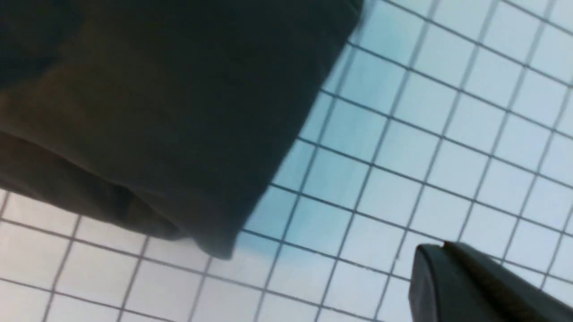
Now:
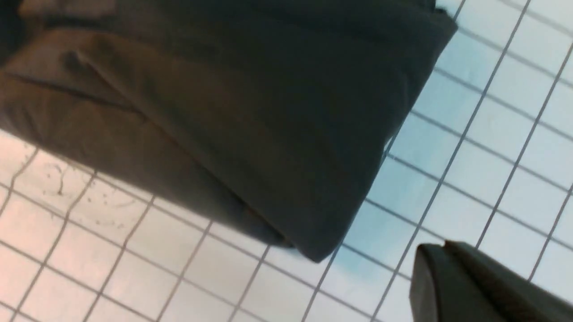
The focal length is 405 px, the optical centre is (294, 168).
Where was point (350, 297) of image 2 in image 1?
[241, 275]
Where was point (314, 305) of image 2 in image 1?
[205, 291]
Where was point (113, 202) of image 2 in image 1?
out of view
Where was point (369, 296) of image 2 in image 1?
[259, 271]
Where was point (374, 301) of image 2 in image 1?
[265, 275]
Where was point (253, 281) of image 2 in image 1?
[135, 280]
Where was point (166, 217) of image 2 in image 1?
[22, 231]
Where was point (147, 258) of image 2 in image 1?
[10, 277]
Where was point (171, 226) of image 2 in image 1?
[30, 240]
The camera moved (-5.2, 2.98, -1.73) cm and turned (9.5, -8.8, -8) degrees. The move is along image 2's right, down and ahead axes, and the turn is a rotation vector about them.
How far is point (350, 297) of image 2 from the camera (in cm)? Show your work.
Same point in image 1: (241, 275)
Lens distortion: small
With the camera's turn undone = (241, 275) rotated by (-9.5, 8.8, 8) degrees = (282, 344)
Parallax in x = 282 − 350 = -68 px
Pixels from centre = 282 − 294 = -12 px
Depth = (focal length × move right − pixels from centre × move ahead) / parallax = (405 × (-5.2) − (-12) × (-1.73)) / (-68) = (-2106 − 20.76) / (-68) = -2126.76 / (-68) = 31.3 cm
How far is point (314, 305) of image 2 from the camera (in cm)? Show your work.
Same point in image 1: (205, 291)
Lens distortion: small
With the camera's turn undone = (205, 291) rotated by (-9.5, 8.8, 8) degrees = (243, 354)
Parallax in x = 243 − 314 = -71 px
Pixels from centre = 243 − 294 = -51 px
Depth = (focal length × move right − pixels from centre × move ahead) / parallax = (405 × (-5.2) − (-51) × (-1.73)) / (-71) = (-2106 − 88.23) / (-71) = -2194.23 / (-71) = 30.9 cm
